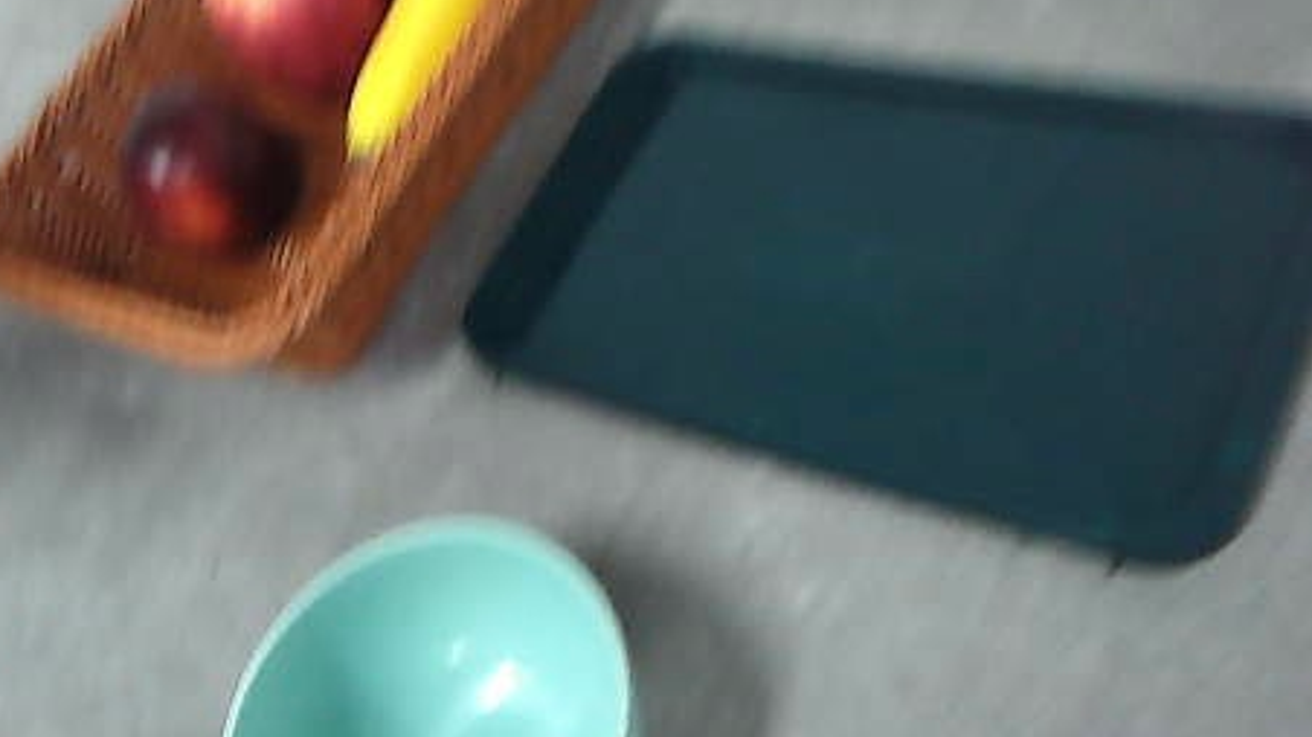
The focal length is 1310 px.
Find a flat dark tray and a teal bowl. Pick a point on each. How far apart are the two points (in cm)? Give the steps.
Flat dark tray: pixel (933, 285), depth: about 42.0 cm
Teal bowl: pixel (419, 726), depth: about 39.8 cm
Difference in the image plane: about 21.2 cm
Depth difference = 42.0 - 39.8 = 2.2 cm
Total distance = sqrt(difference in the image plane^2 + depth difference^2) = sqrt(21.2^2 + 2.2^2) = 21.3 cm
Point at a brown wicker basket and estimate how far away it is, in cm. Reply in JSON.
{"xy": [294, 294], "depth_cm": 43.9}
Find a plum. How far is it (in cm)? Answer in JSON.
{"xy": [207, 172], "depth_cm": 49.7}
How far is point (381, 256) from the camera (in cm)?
48.1
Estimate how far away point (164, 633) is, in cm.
46.8
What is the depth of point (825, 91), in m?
0.476
